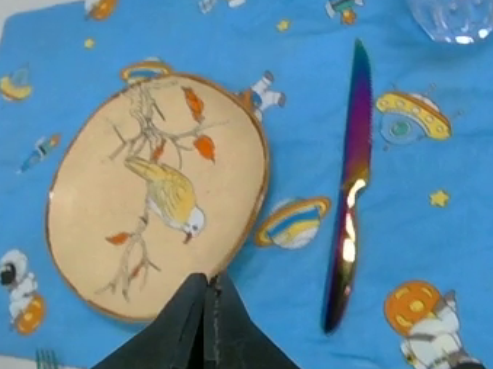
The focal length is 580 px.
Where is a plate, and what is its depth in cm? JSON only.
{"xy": [157, 193], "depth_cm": 45.5}
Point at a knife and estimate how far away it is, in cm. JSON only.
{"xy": [358, 148], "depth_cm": 39.7}
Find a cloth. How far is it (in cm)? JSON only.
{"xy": [474, 288], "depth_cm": 33.8}
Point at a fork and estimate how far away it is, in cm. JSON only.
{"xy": [47, 363], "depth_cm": 46.1}
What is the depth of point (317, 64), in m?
0.434
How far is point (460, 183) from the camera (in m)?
0.360
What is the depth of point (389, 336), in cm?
35.1
